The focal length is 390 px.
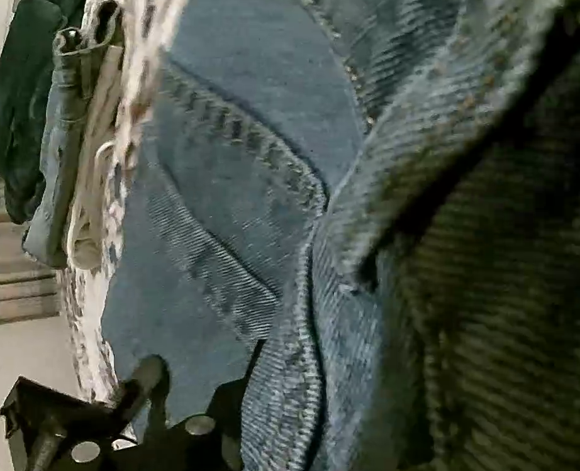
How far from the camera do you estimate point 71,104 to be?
0.369 meters

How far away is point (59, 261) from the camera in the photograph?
0.515 meters

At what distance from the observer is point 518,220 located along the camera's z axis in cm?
4.6

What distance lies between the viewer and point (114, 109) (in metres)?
0.376

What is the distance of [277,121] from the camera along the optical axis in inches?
4.37

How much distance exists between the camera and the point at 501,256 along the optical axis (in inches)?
1.86
